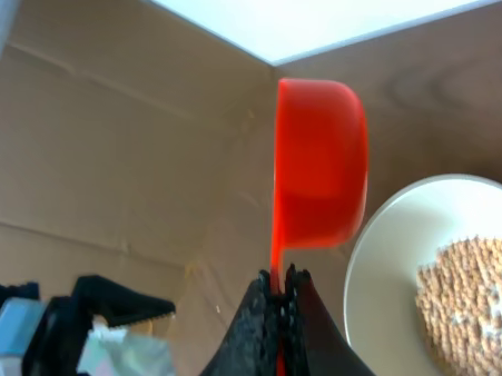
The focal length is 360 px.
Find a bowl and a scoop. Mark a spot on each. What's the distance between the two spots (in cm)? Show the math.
Bowl: pixel (455, 207), depth ≈ 27.4 cm
Scoop: pixel (322, 131), depth ≈ 9.7 cm
Difference across the image ≈ 13.3 cm
Depth difference = 27.4 − 9.7 = 17.7 cm
Straight-line distance = √(difference across the image² + depth difference²) = √(13.3² + 17.7²) = 22.1 cm
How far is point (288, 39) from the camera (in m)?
0.76
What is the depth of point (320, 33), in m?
0.67
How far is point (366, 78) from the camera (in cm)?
57.4
